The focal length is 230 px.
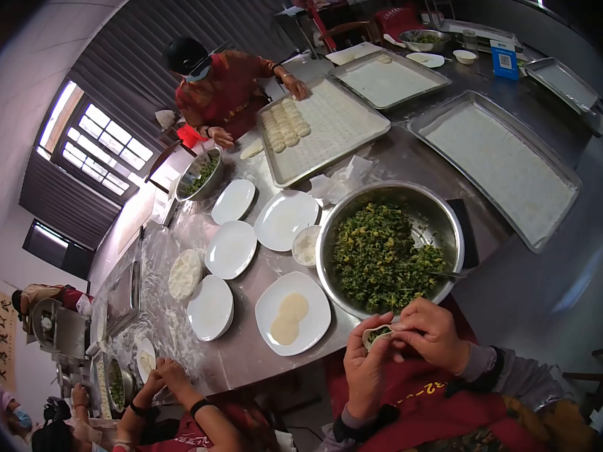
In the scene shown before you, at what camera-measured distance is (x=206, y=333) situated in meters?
0.546

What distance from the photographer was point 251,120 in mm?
1002

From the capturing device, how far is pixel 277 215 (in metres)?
0.623

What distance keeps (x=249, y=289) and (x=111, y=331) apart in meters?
1.012

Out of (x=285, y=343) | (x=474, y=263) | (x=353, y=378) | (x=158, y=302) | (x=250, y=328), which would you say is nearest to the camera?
(x=353, y=378)

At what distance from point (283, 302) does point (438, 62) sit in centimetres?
108.9

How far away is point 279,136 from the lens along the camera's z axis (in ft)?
2.689

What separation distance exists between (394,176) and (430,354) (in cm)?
44.5

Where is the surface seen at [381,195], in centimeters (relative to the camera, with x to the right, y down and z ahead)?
(19.2, -7.7, 53.5)

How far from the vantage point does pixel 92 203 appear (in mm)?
2521

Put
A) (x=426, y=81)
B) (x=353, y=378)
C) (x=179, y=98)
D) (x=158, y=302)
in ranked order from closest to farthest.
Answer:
1. (x=353, y=378)
2. (x=426, y=81)
3. (x=158, y=302)
4. (x=179, y=98)

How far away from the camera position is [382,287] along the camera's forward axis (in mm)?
412

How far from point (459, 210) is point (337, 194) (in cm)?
30.4

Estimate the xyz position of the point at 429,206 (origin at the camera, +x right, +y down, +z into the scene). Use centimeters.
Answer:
(26.3, -4.5, 42.6)

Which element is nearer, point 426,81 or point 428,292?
point 428,292

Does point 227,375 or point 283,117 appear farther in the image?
point 283,117

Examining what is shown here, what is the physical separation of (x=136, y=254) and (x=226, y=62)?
3.501 feet

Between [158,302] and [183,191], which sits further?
[183,191]

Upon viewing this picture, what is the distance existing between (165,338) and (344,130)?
0.952 meters

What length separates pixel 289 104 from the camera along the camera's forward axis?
900 millimetres

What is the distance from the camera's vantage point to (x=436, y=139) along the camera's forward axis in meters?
0.539

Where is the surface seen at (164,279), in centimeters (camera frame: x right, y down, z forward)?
(-55.3, 20.6, 79.7)

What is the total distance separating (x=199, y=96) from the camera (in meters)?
0.871
